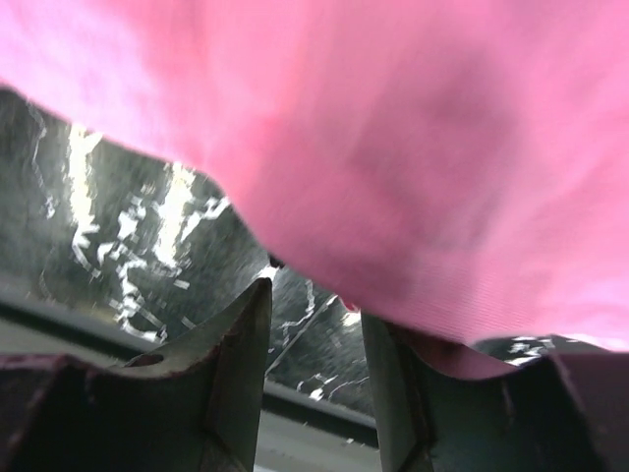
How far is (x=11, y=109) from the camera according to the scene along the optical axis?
0.121 m

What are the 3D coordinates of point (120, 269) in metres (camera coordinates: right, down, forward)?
(-0.089, 0.013, 0.172)

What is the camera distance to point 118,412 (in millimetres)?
44

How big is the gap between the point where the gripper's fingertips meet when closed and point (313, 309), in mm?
21

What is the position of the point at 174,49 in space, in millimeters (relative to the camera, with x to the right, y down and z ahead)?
(-34, -45, 89)

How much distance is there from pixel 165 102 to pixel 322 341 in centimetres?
12.8

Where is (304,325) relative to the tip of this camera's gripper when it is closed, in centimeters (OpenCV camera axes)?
(-0.5, 2.0, 2.9)

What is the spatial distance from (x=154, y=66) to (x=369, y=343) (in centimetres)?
10.0

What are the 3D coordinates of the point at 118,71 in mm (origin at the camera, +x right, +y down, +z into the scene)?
(-49, -42, 94)

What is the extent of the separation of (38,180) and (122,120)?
0.064 metres

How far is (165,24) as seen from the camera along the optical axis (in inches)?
3.36

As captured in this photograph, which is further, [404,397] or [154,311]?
[154,311]

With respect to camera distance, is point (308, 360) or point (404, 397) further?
point (308, 360)

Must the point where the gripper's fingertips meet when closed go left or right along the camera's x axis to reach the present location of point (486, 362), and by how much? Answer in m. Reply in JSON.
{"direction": "right", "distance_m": 0.033}

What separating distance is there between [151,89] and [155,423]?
0.079m

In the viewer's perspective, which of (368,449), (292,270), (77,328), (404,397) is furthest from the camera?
(368,449)

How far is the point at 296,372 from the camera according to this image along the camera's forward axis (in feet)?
0.693

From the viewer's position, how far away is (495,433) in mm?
45

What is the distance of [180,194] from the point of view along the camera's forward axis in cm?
13.4

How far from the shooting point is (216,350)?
0.270 feet

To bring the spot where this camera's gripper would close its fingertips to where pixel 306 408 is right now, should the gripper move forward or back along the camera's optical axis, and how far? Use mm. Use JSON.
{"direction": "forward", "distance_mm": 98}

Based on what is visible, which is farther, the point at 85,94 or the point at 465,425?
the point at 85,94

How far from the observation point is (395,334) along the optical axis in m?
0.092

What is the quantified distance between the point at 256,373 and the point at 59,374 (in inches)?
3.32

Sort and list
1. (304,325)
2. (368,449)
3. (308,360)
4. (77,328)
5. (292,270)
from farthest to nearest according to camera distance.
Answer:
(368,449) → (77,328) → (308,360) → (304,325) → (292,270)

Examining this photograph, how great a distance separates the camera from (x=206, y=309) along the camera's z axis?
0.601 feet

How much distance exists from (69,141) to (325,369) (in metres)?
0.154
